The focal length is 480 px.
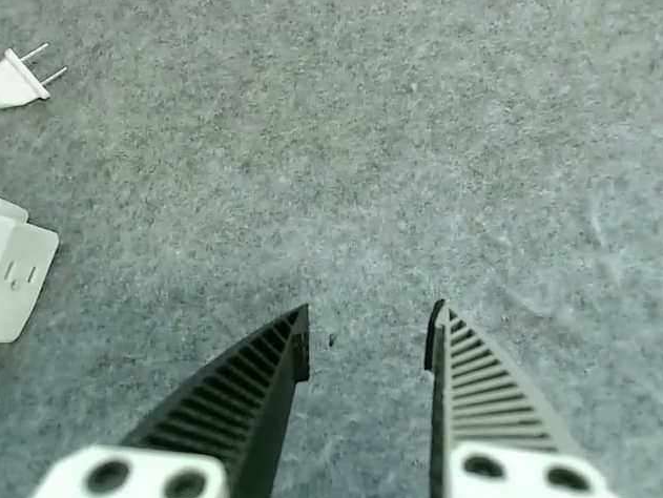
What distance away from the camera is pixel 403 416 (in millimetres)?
174

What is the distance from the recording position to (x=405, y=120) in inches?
7.99

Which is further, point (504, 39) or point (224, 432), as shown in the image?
point (504, 39)

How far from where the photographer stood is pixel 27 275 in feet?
0.625

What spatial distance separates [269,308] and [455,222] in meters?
0.081

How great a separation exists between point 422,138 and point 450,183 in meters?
0.023

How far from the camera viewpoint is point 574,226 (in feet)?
0.610

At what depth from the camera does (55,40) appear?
22.5cm

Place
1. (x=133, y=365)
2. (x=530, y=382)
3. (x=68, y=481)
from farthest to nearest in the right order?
(x=133, y=365)
(x=530, y=382)
(x=68, y=481)

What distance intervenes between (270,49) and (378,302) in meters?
0.123

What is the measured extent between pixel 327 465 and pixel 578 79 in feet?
0.605

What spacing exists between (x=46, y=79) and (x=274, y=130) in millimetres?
111

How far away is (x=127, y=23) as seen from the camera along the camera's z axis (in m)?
0.224

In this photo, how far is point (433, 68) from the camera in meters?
0.208

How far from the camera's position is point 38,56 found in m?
0.222

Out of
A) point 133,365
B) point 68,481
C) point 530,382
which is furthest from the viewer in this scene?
point 133,365

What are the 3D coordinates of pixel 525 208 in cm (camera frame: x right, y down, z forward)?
(7.7, -1.6, 19.0)

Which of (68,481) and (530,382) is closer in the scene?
(68,481)

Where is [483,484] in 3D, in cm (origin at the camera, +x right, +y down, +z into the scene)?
(2.3, 3.6, 7.4)

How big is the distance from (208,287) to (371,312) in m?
0.065

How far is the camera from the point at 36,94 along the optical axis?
21.6cm

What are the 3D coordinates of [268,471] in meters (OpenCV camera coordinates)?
(-0.013, 0.046, 0.099)
